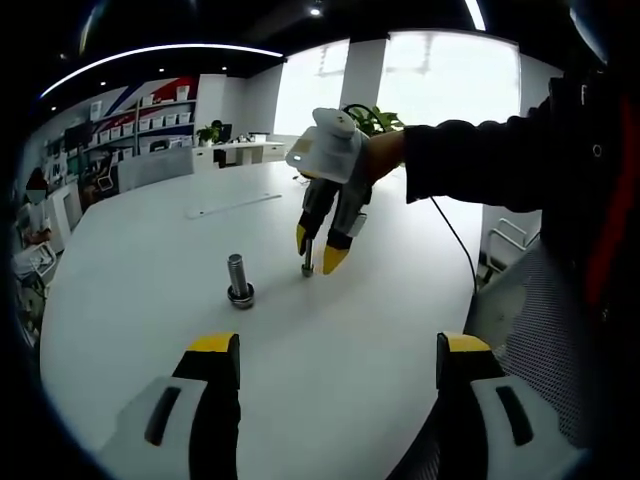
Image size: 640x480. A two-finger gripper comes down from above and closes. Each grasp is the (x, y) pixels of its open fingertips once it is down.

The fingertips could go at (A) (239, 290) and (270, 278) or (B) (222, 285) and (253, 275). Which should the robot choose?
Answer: B

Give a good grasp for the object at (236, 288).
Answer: [[222, 283], [254, 278]]

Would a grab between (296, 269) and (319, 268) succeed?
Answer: Yes

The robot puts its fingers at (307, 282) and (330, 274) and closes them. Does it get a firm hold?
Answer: No

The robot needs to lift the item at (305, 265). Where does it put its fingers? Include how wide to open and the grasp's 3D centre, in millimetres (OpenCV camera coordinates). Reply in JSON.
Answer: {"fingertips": [[296, 271], [318, 264]], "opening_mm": 39, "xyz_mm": [-36, 36, 313]}

